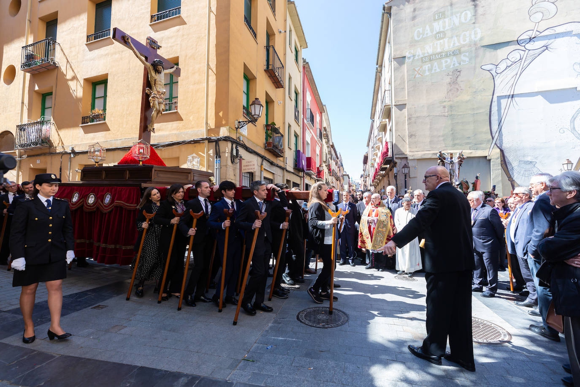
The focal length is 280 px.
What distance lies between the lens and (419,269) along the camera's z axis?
6.85 m

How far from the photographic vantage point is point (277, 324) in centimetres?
389

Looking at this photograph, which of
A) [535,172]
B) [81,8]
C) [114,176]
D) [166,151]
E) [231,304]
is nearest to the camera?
[231,304]

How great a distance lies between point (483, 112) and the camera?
17.6 metres

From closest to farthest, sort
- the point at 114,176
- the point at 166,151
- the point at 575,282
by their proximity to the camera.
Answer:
the point at 575,282
the point at 114,176
the point at 166,151

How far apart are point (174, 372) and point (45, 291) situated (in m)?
4.14

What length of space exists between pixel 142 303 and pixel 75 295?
4.45 ft

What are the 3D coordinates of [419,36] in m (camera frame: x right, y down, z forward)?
(8.77, -10.60, 18.98)

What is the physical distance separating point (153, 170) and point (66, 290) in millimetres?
2726

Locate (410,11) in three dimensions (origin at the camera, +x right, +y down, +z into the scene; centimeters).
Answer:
(831, -1248, 1923)

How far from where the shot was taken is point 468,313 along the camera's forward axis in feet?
9.75

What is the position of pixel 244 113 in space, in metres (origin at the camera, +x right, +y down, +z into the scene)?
(-1.92, -3.34, 11.71)

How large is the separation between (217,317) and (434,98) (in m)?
19.6

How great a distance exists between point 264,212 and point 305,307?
1713 millimetres

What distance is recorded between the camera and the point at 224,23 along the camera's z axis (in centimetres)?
1053

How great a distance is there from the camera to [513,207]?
17.7 ft

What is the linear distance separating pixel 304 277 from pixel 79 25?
15314 mm

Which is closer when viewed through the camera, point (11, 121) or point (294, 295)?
point (294, 295)

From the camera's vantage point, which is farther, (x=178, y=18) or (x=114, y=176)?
(x=178, y=18)

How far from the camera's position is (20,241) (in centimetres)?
331

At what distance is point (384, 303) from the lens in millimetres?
4797

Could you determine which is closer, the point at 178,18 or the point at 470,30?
the point at 178,18

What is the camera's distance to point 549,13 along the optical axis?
655 inches
